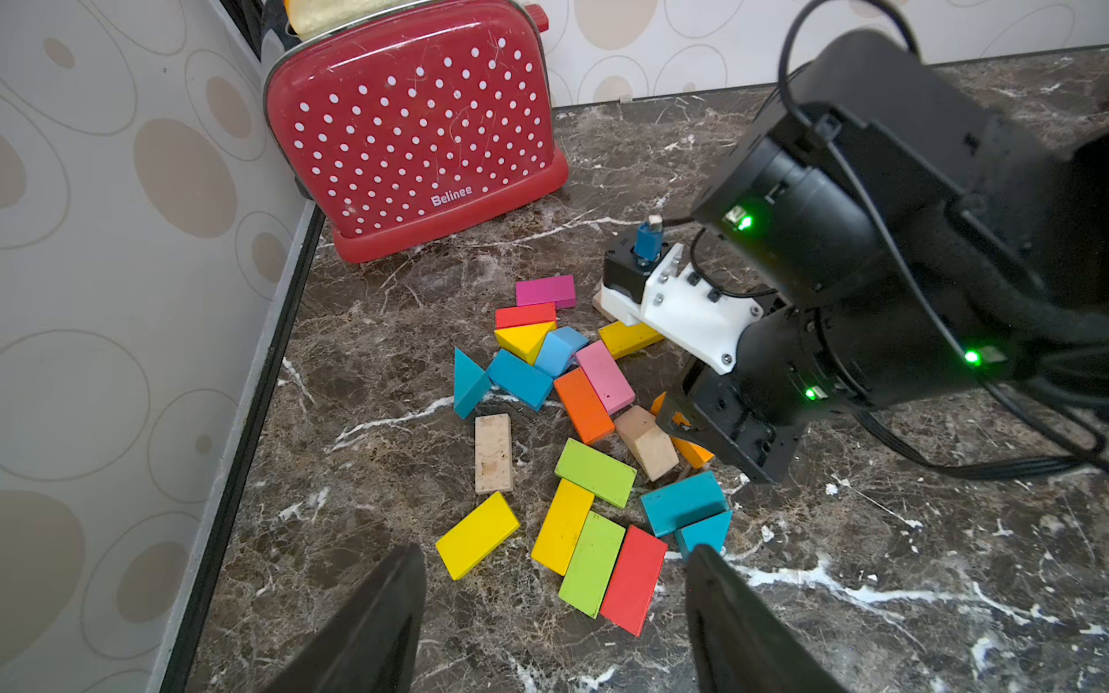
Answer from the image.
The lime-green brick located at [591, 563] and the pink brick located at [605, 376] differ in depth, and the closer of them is the lime-green brick.
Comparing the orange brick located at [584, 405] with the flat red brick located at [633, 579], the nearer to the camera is the flat red brick.
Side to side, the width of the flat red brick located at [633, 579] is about 0.031 meters.
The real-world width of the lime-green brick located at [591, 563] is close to 0.030 meters.
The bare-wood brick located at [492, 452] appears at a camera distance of 0.326 meters.
